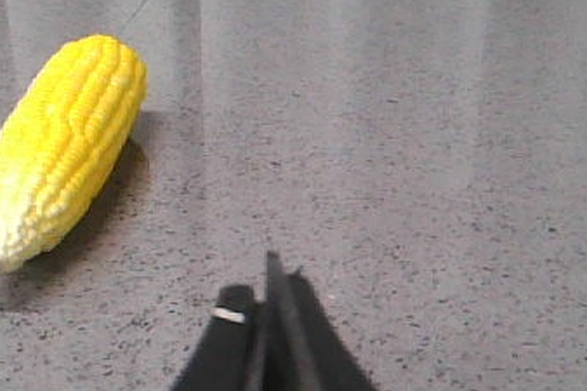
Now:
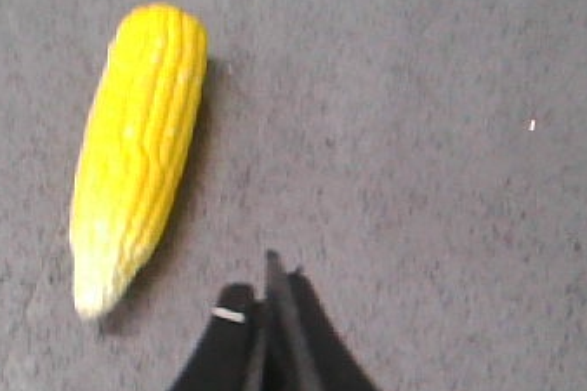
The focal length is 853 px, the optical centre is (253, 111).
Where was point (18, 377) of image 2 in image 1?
out of view
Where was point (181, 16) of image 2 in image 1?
[119, 44]
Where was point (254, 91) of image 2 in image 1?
[195, 131]
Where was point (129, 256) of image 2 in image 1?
[41, 211]
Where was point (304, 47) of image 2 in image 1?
[249, 103]
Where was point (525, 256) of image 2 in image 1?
[496, 237]
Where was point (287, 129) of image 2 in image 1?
[230, 155]
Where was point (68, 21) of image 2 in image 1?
[3, 91]
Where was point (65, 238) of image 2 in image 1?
out of view
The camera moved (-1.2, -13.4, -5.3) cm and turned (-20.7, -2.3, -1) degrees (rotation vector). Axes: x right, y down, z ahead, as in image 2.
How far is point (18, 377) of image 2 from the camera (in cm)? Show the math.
Same point in image 1: out of view, so can't triangulate
Depth by eye: about 34.2 cm
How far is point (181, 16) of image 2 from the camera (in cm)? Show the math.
Same point in image 1: (119, 44)
Lens distortion: small
Without the rotation = (119, 44) rotated by (20.7, 2.3, 1) degrees = (147, -291)
Shift in y = -291 - 16 = -307 px
Pixels from centre = -291 - 111 = -402 px
Depth = (focal length * move down - pixels from centre * move ahead) / shift = (853 * (-13.4) - (-402) * (-5.3)) / (-307) = (-11430.2 - 2130.6) / (-307) = -13560.8 / (-307) = 44.2 cm
